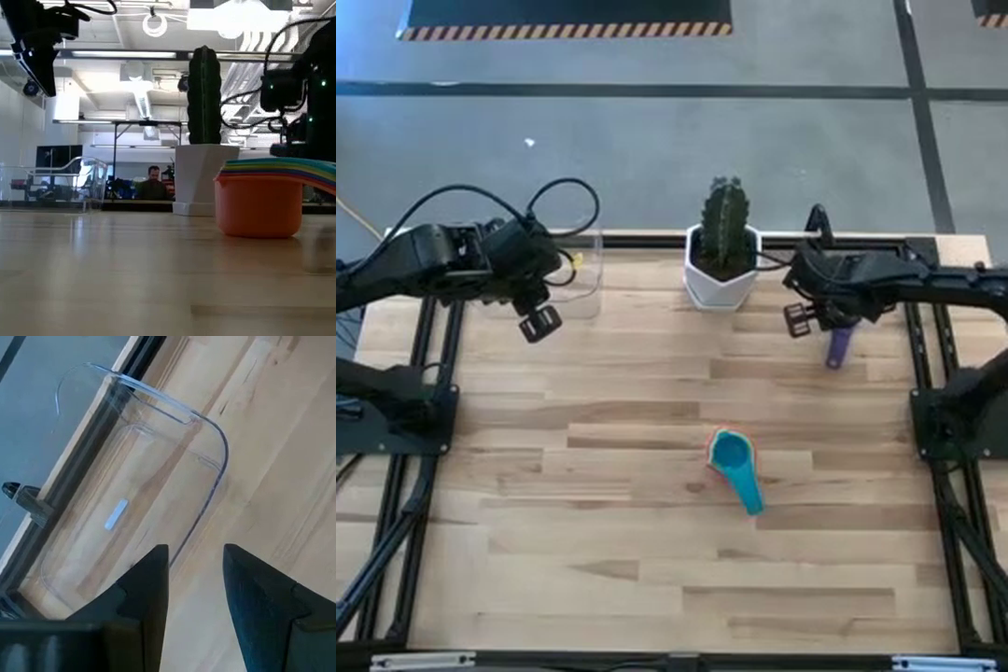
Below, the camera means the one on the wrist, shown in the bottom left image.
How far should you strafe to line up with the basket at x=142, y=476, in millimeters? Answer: About 45 millimeters left, I think.
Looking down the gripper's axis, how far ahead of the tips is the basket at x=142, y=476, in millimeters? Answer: That'd be 242 millimeters.
